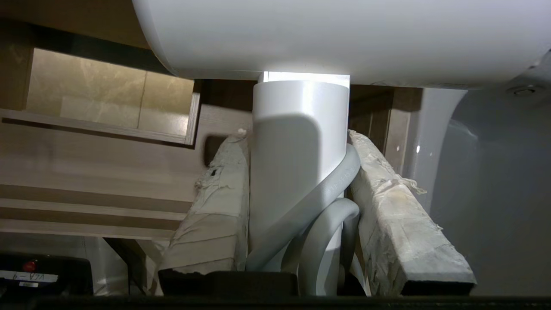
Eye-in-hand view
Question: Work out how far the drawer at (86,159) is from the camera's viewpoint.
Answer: 556 millimeters

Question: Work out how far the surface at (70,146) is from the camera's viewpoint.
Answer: 545 millimeters

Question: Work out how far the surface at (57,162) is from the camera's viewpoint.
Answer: 541 millimeters

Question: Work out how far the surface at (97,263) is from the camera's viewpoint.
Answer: 578 millimeters

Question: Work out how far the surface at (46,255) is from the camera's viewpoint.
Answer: 543 millimeters

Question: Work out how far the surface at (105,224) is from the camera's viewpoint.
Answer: 437 millimeters

